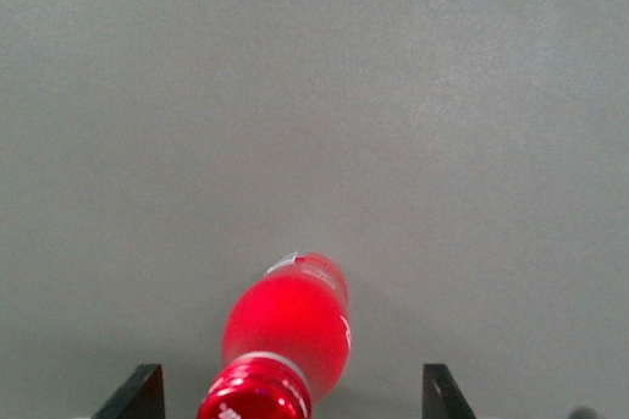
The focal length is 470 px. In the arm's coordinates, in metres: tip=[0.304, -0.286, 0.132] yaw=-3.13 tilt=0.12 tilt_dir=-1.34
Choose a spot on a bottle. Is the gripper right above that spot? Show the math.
Bottle: pixel (244, 402)
Spot straight below the gripper: (287, 374)
Gap right in the image ≈ -0.004 m
Gap up in the image ≈ 0.012 m (measured parallel to the ground, though from here the point appears below the landing spot)
Image right, in the arm's axes = (cos(yaw), sin(yaw)) = (cos(-3.13), sin(-3.13)) = (-1.000, -0.012)
Image up, in the arm's axes = (-sin(yaw), cos(yaw)) = (0.012, -1.000)
Move = gap right · image right + gap up · image up = -0.004 · (-1.000, -0.012) + 0.012 · (0.012, -1.000) = (0.004, -0.012) m
Goal = tip + move = (0.304, -0.286) + (0.004, -0.012) = (0.308, -0.298) m
Distance to move = √(0.004² + (-0.012)²) = 0.013 m
Lined up (within 0.02 m)? 0.013 < 0.02, so yes
